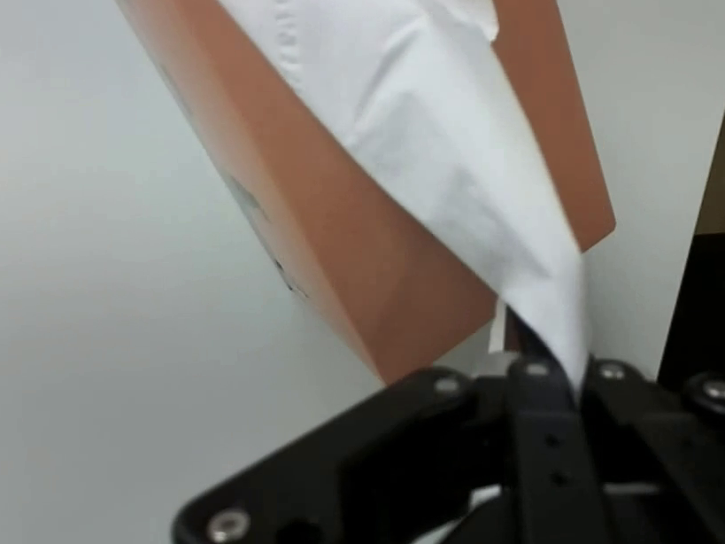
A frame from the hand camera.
depth of the white tissue at (445, 136)
(Unit: millimetres) Tell me briefly.
Roughly 140 millimeters from the viewpoint.
depth of the spot at (616, 393)
(Unit: millimetres) Tell me briefly.
Roughly 116 millimeters from the viewpoint.
depth of the spot at (218, 401)
(Unit: millimetres) Tell me briefly.
Roughly 342 millimeters from the viewpoint.
depth of the spot at (167, 249)
(Unit: millimetres) Tell me briefly.
Roughly 309 millimeters from the viewpoint.
